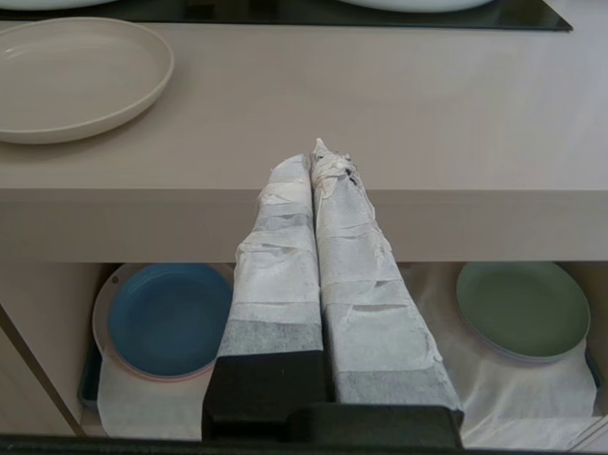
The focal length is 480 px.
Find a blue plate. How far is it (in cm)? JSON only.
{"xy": [169, 312], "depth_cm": 71.7}
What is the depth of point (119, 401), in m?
0.64
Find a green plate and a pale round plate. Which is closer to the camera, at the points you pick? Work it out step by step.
Green plate: pixel (522, 301), depth ≈ 73.1 cm
Pale round plate: pixel (58, 79), depth ≈ 42.8 cm
Comparison: 42.8 < 73.1
Answer: pale round plate
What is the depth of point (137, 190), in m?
0.33
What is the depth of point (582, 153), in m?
0.38
